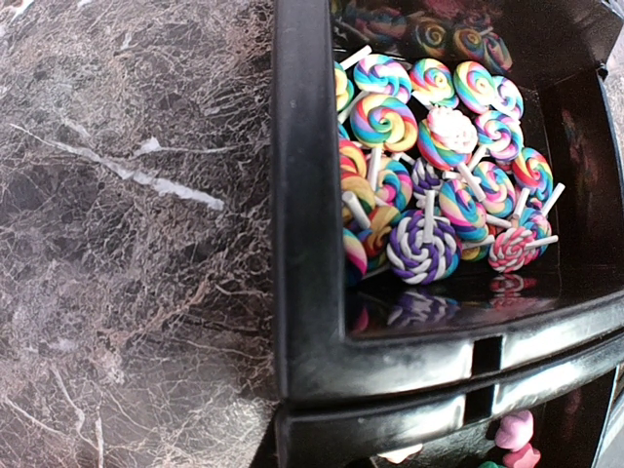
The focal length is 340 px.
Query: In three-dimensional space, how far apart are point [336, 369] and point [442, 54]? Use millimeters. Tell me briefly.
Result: Point [336, 369] and point [442, 54] sit about 141 mm from each other.
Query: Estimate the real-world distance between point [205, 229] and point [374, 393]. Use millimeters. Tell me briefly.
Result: The segment joining point [205, 229] and point [374, 393] has a length of 107 mm.
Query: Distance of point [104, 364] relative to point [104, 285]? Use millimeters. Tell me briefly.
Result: distance from point [104, 285] to point [104, 364] is roughly 38 mm
